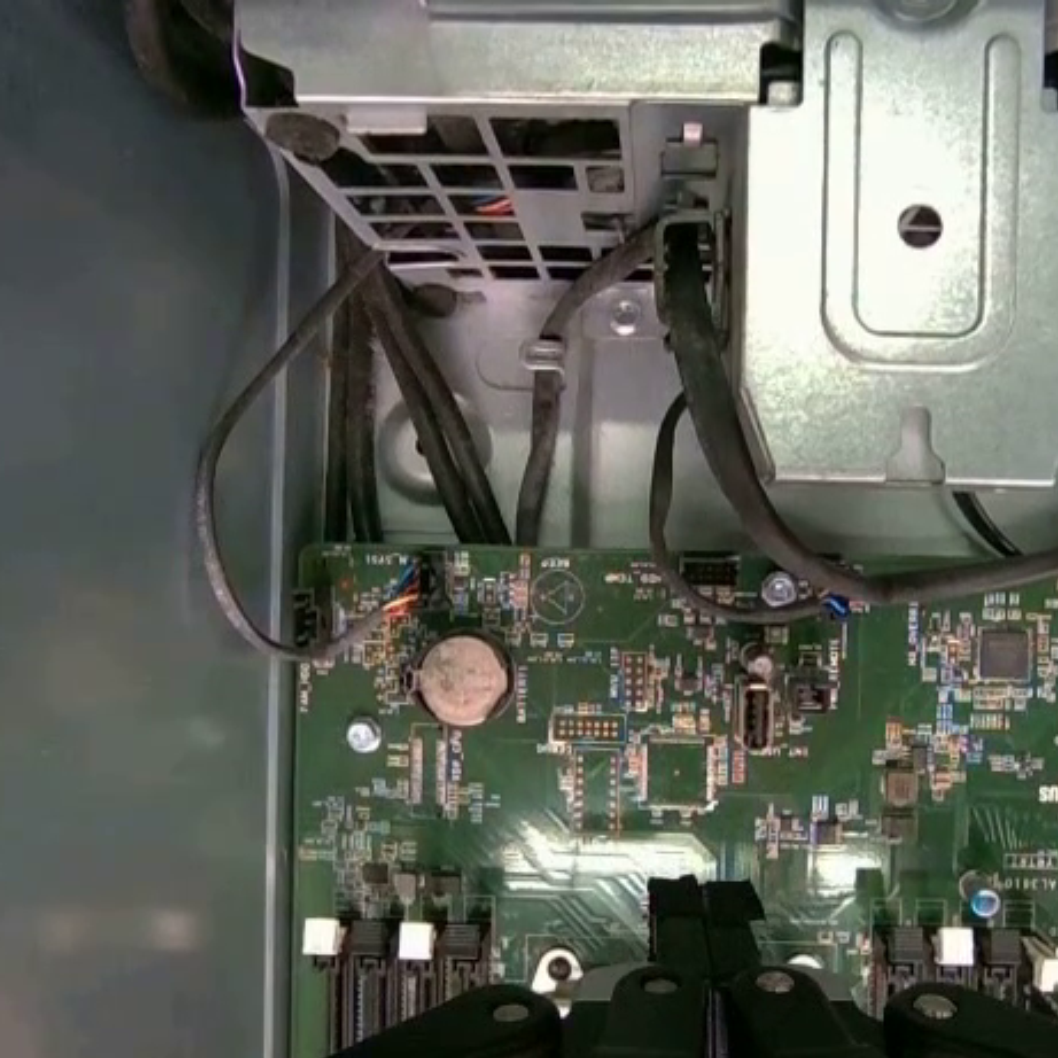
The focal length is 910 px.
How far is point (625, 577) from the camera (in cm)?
20.7
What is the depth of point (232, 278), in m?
0.180
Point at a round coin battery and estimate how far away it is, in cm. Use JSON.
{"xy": [457, 680], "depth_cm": 20.2}
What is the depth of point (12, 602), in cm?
11.9
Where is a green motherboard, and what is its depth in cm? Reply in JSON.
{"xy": [602, 760], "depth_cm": 20.8}
